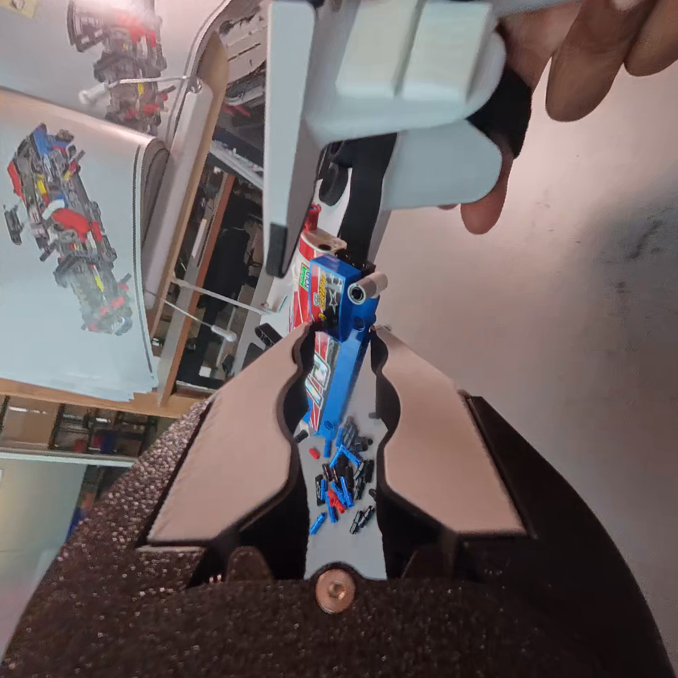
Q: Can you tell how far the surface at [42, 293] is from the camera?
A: ~32.3 cm
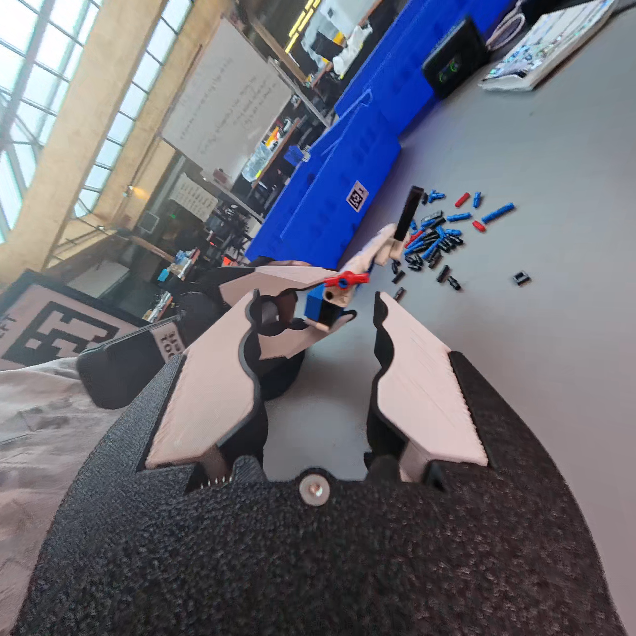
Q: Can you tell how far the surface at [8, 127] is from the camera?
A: ~387.5 cm
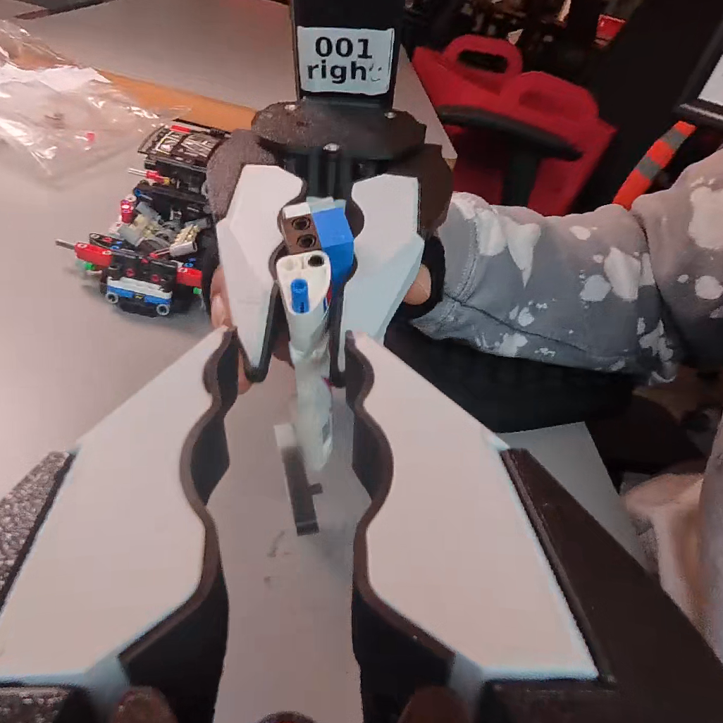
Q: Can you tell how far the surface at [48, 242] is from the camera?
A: ~38.9 cm
